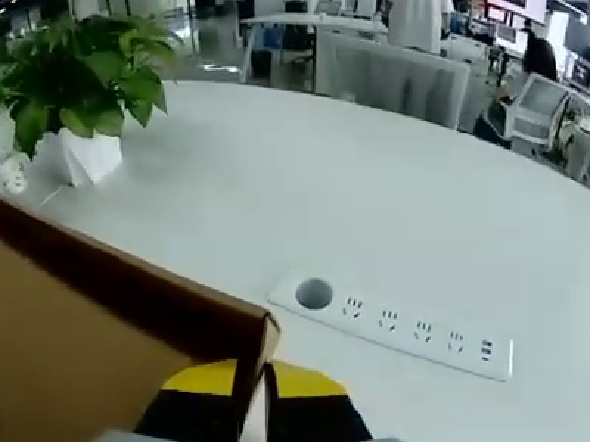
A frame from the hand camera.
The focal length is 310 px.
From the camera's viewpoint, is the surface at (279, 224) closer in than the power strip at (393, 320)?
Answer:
No
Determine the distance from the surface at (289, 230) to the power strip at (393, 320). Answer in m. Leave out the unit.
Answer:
0.177
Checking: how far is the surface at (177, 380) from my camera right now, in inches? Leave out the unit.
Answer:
3.4
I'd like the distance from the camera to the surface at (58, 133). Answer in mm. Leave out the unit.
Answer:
371
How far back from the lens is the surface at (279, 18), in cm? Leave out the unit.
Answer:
288.5
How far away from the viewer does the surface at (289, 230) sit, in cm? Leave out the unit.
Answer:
41.2
